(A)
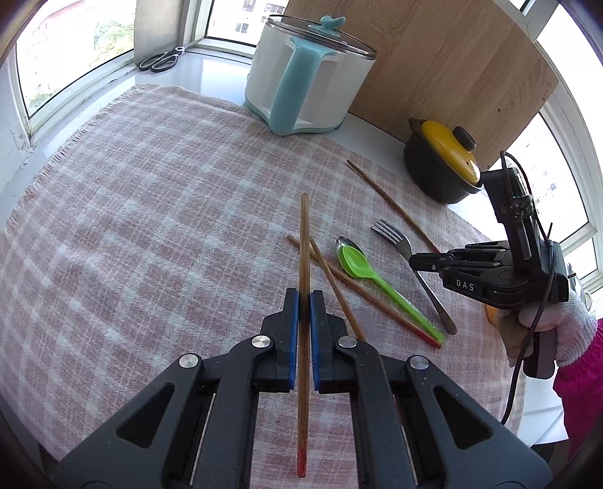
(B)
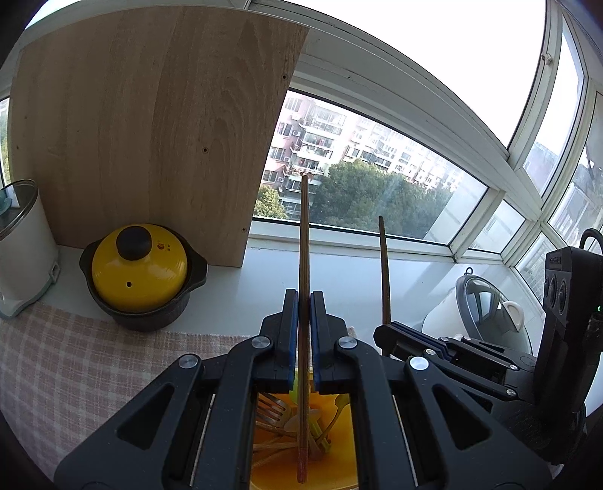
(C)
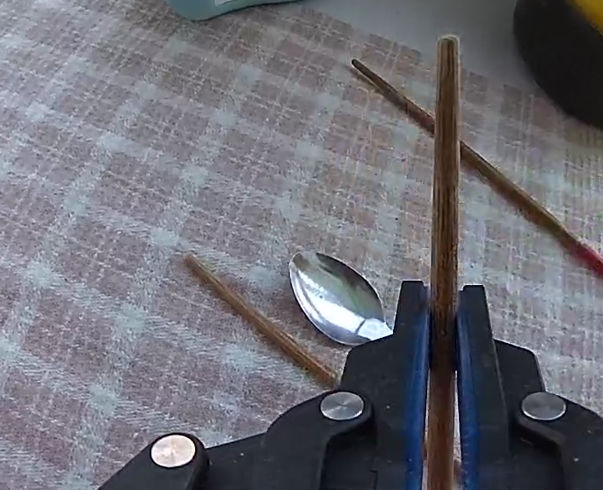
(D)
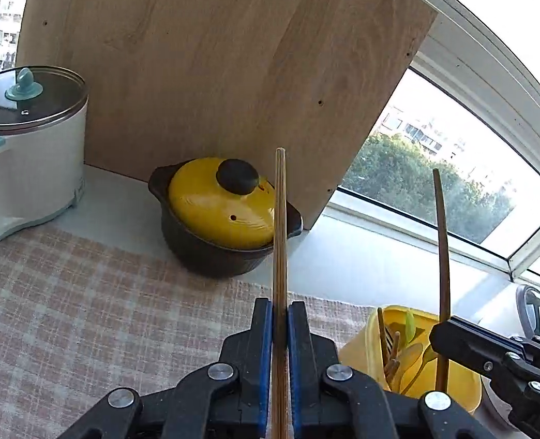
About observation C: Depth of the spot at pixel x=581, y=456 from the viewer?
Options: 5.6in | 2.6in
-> 2.6in
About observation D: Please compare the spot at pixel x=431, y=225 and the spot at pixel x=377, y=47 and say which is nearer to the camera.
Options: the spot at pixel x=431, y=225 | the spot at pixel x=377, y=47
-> the spot at pixel x=377, y=47
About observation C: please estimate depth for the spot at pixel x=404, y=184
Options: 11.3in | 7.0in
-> 11.3in
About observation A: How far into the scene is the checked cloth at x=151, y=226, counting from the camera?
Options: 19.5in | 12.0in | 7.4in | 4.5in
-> 7.4in
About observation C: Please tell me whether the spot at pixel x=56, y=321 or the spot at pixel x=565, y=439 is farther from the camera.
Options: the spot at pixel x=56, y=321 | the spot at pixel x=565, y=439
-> the spot at pixel x=56, y=321
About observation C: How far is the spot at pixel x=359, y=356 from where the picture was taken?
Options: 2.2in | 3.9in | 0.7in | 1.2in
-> 3.9in
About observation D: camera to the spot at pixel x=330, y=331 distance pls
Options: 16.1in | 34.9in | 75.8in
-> 16.1in
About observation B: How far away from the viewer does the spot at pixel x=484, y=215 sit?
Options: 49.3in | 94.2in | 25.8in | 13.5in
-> 25.8in
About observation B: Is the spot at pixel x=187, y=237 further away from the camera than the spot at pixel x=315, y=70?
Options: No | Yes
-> Yes
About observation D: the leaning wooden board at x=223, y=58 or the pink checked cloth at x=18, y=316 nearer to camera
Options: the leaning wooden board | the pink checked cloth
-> the pink checked cloth
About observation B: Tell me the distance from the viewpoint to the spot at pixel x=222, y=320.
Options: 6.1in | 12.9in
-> 12.9in
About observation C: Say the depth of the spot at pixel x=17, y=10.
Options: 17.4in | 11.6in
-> 11.6in
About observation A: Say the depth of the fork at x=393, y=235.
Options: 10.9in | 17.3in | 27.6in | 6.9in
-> 10.9in
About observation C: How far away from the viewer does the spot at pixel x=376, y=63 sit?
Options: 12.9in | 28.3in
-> 12.9in
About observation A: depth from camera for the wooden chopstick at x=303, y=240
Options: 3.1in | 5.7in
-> 5.7in
